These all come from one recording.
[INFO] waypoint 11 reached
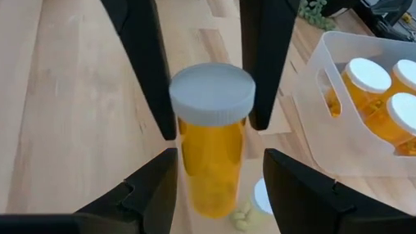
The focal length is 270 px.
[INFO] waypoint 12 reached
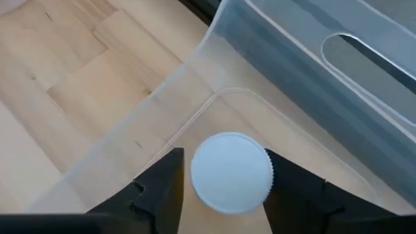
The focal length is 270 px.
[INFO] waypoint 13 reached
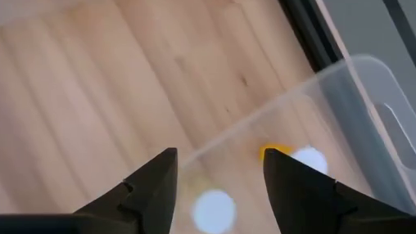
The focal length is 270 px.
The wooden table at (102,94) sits 20.7 cm from the camera.
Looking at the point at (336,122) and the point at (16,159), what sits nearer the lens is the point at (16,159).
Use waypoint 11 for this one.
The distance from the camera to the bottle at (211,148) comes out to 8.0 cm.
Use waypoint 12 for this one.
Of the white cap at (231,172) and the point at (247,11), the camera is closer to the white cap at (231,172).
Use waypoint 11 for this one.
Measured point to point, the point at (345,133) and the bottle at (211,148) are 20.2 cm apart.
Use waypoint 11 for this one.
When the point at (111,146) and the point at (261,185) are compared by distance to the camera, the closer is the point at (261,185).
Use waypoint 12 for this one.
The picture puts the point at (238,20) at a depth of 16.9 cm.
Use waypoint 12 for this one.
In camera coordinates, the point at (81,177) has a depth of 13.3 cm.
